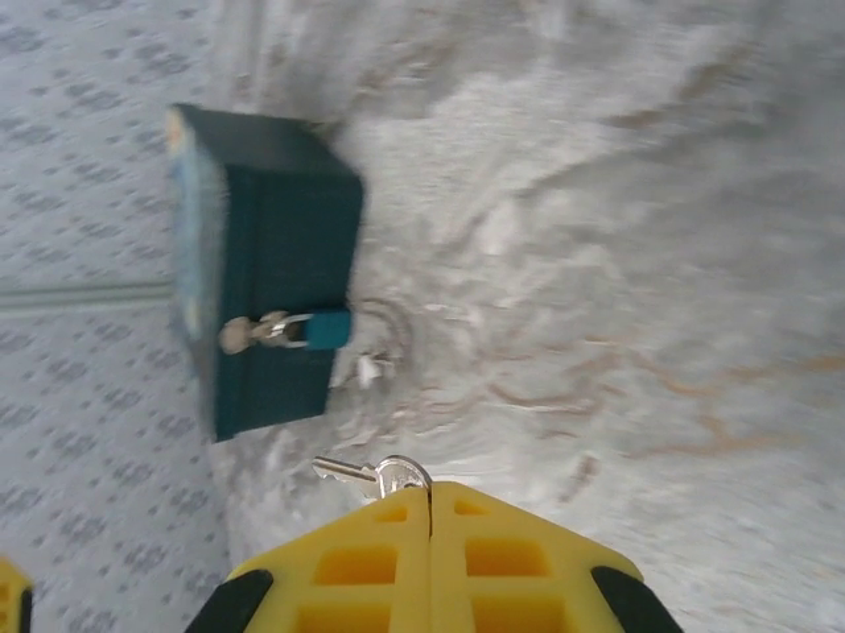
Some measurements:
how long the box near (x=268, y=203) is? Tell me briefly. I'd guess 19.1 cm.
